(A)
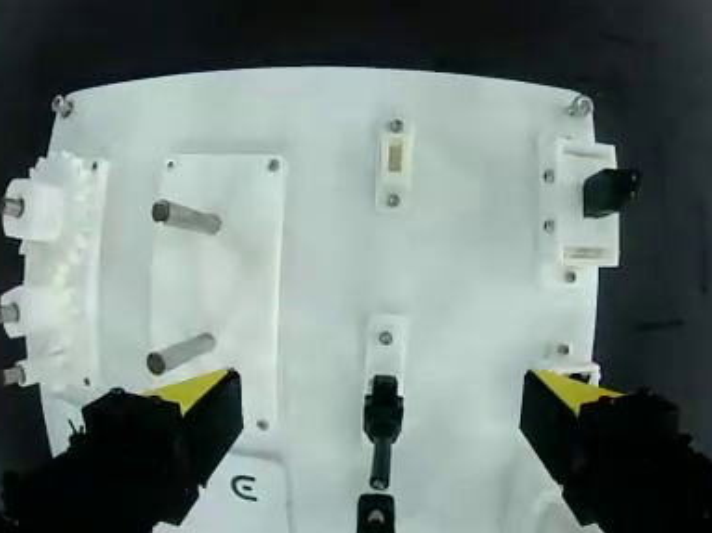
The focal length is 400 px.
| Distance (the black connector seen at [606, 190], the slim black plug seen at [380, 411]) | 4 inches |
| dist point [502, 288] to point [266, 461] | 5 inches |
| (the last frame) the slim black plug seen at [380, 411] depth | 5 inches |
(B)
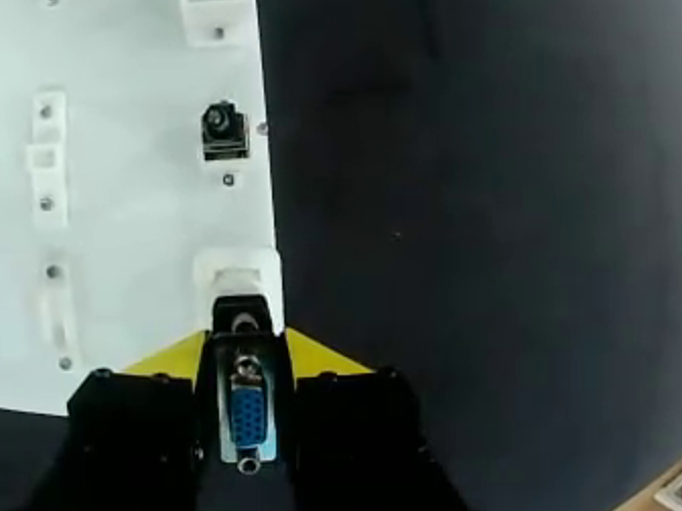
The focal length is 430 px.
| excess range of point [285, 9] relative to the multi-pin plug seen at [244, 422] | 3 inches |
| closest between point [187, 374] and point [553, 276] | point [187, 374] |
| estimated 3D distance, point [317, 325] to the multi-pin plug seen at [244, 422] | 4 inches |
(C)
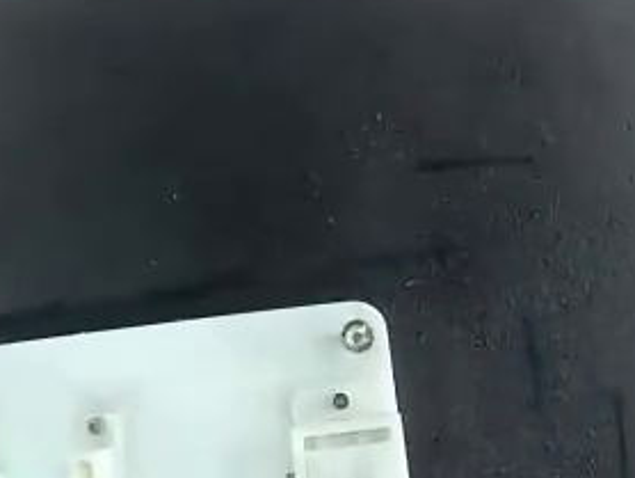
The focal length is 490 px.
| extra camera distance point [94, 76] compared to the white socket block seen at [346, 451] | 3 inches |
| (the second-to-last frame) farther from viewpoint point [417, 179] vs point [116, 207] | point [417, 179] |
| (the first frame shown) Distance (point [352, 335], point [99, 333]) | 5 inches |
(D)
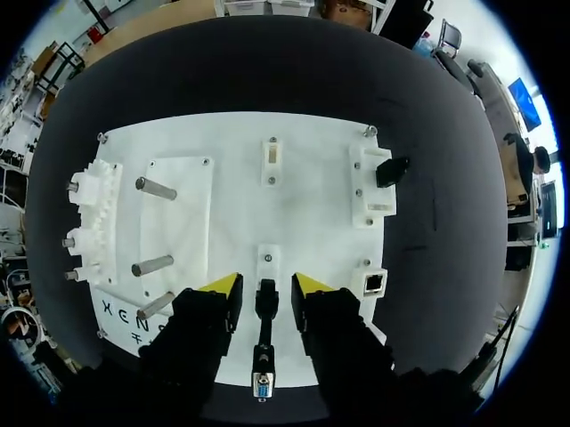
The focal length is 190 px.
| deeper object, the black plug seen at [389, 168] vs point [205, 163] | point [205, 163] |
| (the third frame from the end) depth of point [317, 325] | 7 inches |
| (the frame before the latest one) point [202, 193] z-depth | 6 inches |
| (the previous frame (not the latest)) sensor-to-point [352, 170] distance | 6 inches |
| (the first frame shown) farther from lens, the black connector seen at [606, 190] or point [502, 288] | point [502, 288] |
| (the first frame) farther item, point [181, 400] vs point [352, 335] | point [352, 335] |
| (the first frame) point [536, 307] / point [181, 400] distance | 5 inches |
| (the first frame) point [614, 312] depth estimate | 6 inches |
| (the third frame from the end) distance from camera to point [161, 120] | 6 inches |
